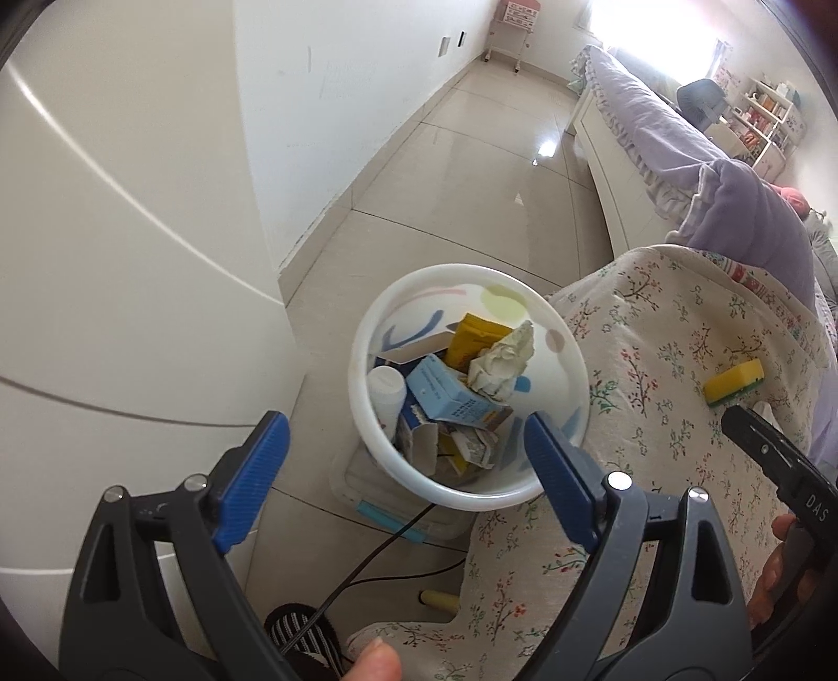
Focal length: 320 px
Determine the length of the item at pixel 502,361. Use inches.
Answer:
approx. 2.7 in
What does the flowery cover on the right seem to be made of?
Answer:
fabric
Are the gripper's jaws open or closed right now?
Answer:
open
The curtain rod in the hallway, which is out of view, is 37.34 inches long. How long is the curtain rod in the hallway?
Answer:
37.34 inches
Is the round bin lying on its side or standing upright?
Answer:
standing upright
